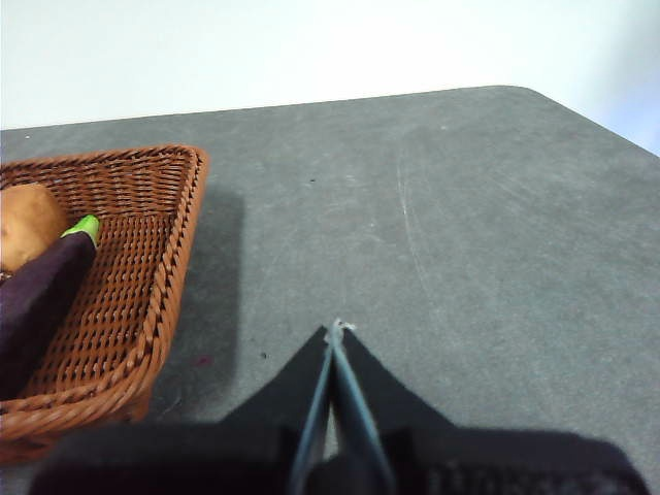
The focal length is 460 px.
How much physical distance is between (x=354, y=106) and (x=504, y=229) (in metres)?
0.38

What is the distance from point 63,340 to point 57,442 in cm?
12.2

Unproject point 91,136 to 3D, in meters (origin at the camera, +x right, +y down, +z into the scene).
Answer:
(-0.335, -0.148, 0.634)

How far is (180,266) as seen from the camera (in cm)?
24.9

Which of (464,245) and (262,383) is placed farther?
(464,245)

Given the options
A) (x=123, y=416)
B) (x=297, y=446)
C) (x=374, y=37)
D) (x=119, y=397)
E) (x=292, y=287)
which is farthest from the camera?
(x=374, y=37)

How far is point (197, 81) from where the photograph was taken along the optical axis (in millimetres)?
683

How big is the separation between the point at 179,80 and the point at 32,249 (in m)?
0.44

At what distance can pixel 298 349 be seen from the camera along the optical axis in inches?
11.55

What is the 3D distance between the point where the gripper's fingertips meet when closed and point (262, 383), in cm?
15.5

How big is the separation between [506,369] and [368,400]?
0.700 ft

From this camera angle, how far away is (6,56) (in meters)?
0.62

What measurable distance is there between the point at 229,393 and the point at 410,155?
14.44 inches

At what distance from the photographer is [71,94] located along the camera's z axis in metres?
0.66

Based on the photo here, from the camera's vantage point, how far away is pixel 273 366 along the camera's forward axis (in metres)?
0.28

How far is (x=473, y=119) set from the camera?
2.099 ft

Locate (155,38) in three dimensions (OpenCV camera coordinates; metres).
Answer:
(-0.251, -0.284, 0.640)

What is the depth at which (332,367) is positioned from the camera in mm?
109

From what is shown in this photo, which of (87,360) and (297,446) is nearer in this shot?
(297,446)

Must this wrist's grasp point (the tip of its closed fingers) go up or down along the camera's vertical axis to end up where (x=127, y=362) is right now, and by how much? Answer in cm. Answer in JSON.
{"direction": "down", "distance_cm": 2.1}

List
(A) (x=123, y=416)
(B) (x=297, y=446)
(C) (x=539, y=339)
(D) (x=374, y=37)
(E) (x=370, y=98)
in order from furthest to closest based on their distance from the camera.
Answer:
(E) (x=370, y=98) > (D) (x=374, y=37) > (C) (x=539, y=339) > (A) (x=123, y=416) > (B) (x=297, y=446)

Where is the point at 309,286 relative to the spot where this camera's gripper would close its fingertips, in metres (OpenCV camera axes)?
(-0.021, 0.004, 0.212)

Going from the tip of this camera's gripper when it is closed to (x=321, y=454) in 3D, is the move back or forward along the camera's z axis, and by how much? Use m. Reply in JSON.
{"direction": "back", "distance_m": 0.030}

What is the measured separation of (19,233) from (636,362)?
1.292 ft

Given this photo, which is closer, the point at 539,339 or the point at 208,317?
the point at 539,339

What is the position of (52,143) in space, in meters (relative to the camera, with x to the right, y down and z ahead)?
(-0.377, -0.135, 0.616)

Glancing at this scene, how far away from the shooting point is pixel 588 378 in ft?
0.87
